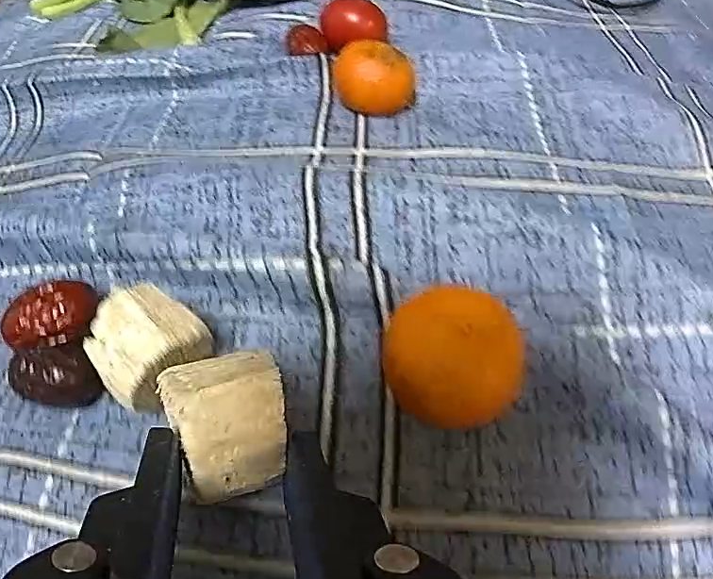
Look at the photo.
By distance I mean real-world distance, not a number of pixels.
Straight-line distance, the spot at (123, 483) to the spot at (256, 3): 28.2 centimeters.
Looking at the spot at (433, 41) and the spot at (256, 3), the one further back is the spot at (256, 3).
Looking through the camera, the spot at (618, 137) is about 21.1 centimeters away.
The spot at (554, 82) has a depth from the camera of 23.6 centimeters.
